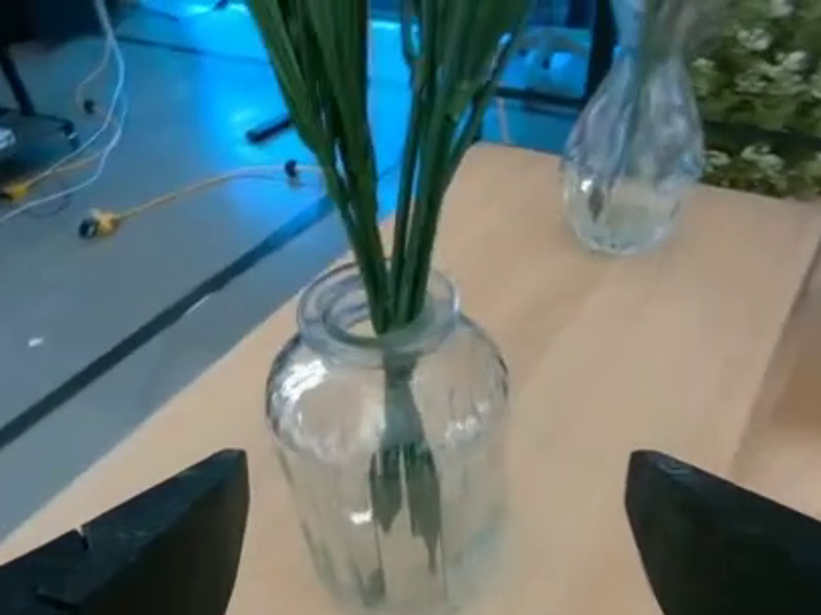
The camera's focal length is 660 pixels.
**Question:** If I want to set a napkin beside the bushy plant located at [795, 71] on the side facing the vase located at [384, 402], which side of the bushy plant is that in the image, right or left?
**Answer:** Left.

**Question:** Which of the bushy plant or the vase does not have the other one to its right, from the camera's view?
**Answer:** The bushy plant.

**Question:** Would a depth camera at this viewpoint give the bushy plant a lesser depth reading than the vase?
**Answer:** No.

**Question:** If you crop this photo from the top edge downward, is the bushy plant the last of the two to be cut away, compared with the vase?
**Answer:** No.

